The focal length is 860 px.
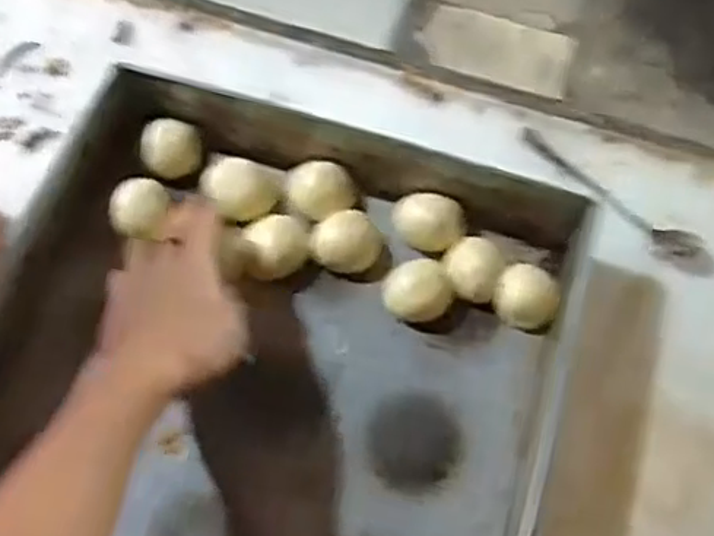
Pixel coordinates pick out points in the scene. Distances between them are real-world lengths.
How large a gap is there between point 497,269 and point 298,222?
6.61 inches

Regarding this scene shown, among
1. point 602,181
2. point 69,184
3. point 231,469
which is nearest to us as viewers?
point 231,469

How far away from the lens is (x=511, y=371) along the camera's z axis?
0.655 metres

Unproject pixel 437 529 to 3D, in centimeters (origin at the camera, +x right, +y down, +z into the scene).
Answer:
(5.7, 18.7, 60.9)

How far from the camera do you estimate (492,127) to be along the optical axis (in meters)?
0.780

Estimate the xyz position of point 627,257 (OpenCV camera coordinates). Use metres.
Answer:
(0.229, -0.009, 0.729)

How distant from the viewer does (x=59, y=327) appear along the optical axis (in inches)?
27.79

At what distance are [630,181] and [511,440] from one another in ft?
0.885

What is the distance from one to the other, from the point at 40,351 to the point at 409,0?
5.505 ft

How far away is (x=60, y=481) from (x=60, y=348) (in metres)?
0.295

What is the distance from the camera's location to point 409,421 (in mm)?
649

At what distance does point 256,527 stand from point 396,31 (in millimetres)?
1739

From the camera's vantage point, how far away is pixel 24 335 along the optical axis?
67.6 cm

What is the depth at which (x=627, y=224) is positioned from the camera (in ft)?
2.435

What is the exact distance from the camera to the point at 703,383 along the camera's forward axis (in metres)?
0.671

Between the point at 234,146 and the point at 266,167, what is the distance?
3.5 cm

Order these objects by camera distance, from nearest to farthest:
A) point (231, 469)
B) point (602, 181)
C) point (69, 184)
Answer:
point (231, 469) → point (69, 184) → point (602, 181)

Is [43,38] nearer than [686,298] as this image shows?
No

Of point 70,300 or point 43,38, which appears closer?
point 70,300

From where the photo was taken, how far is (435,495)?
620mm

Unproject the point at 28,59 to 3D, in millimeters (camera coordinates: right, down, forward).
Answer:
(-301, -191, 798)

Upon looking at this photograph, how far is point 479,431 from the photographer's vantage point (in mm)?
639
